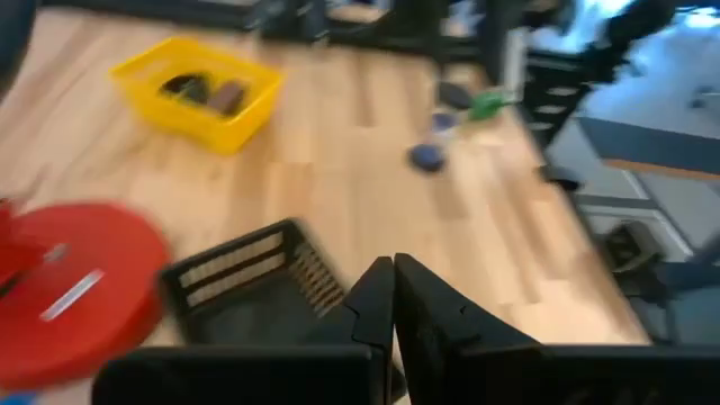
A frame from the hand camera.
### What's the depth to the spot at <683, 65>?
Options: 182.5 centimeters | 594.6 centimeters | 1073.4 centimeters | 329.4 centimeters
329.4 centimeters

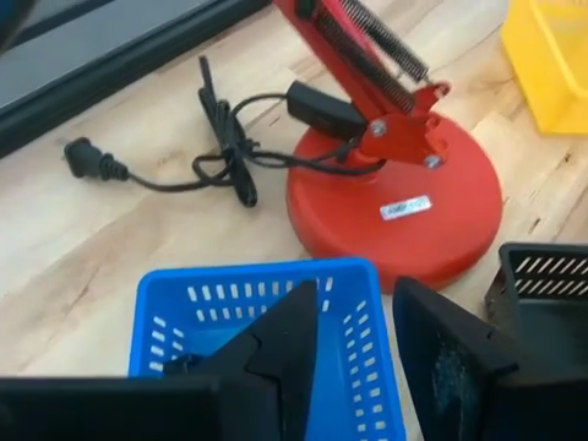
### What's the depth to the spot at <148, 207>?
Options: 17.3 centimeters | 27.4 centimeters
27.4 centimeters

